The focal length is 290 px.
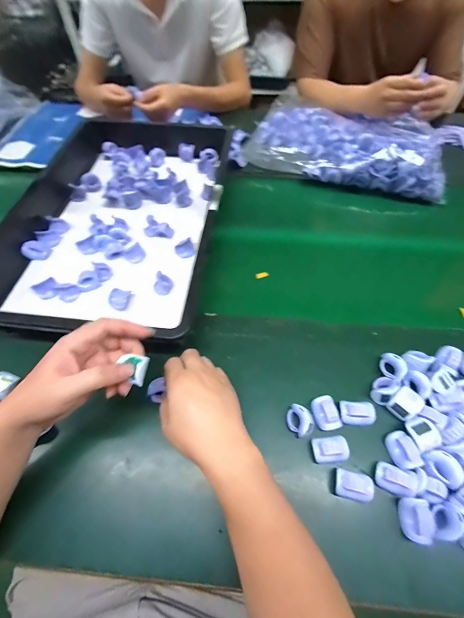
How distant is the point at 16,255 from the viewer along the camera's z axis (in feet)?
1.72

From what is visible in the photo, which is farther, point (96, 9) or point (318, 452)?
point (96, 9)

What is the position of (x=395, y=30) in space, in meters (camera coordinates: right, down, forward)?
(0.450, -0.765, 0.788)

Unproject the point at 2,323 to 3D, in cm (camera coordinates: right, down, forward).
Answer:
(-30.7, 1.9, 38.4)

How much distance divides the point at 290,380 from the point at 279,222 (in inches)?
17.03

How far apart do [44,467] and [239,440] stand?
0.960 feet

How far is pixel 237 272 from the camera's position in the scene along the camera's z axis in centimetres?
73.1

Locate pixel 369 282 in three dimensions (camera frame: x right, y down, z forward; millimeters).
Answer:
(352, -68, 736)

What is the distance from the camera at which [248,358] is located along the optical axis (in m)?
0.45

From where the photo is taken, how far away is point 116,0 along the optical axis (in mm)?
784

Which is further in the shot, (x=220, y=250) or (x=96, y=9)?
(x=96, y=9)

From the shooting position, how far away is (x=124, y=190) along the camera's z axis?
654 millimetres

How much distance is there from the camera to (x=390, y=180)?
0.63 m

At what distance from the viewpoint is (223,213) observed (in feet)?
2.19

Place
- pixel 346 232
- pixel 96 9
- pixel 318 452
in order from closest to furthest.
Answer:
pixel 318 452
pixel 346 232
pixel 96 9

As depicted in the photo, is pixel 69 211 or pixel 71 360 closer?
pixel 71 360

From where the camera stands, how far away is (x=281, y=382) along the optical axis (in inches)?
17.43

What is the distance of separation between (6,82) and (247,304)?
0.90 metres

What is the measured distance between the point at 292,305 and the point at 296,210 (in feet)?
0.80

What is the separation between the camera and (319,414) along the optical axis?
14.88 inches

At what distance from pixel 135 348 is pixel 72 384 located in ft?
0.26

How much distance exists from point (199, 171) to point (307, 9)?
1.897ft

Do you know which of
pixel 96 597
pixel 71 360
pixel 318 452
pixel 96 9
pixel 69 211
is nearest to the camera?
pixel 71 360
